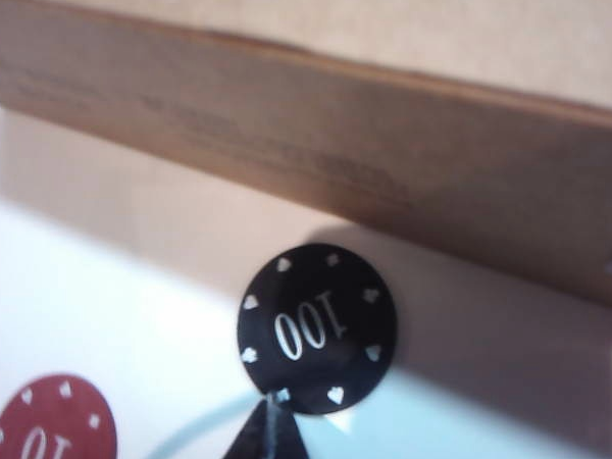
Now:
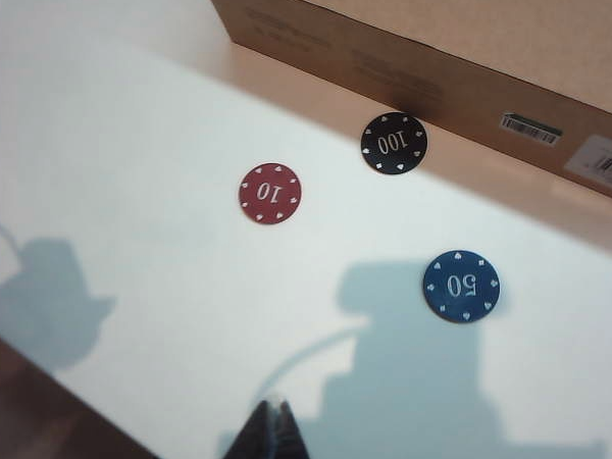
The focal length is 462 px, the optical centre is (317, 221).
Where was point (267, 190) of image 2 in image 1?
[42, 448]
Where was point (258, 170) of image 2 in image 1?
[26, 397]
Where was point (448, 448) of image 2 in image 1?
out of view
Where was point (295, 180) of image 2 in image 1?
[100, 419]
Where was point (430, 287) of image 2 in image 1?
out of view
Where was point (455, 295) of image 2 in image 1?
out of view
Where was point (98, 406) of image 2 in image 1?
out of view
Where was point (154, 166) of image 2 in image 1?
out of view
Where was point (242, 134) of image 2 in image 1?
[1, 305]
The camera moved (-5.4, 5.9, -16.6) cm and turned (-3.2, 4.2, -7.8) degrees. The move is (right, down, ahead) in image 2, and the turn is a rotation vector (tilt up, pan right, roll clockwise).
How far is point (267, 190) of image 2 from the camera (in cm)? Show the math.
Same point in image 1: (42, 448)
Lens distortion: small
Corrected for the turn = (42, 448) rotated by (3.2, -4.2, 7.8) degrees = (-27, 385)
Disparity in x = -27 - 267 = -294 px
Pixels from centre = -27 - 317 = -344 px
Depth = (focal length × move right - pixels from centre × move ahead) / disparity = (462 × (-5.4) - (-344) × (-16.6)) / (-294) = (-2494.8 - 5710.4) / (-294) = -8205.2 / (-294) = 27.9 cm
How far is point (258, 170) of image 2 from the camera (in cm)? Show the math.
Same point in image 1: (26, 397)
Lens distortion: small
Corrected for the turn = (26, 397) rotated by (3.2, -4.2, 7.8) degrees = (-39, 332)
Disparity in x = -39 - 258 = -297 px
Pixels from centre = -39 - 317 = -356 px
Depth = (focal length × move right - pixels from centre × move ahead) / disparity = (462 × (-5.4) - (-356) × (-16.6)) / (-297) = (-2494.8 - 5909.6) / (-297) = -8404.4 / (-297) = 28.3 cm
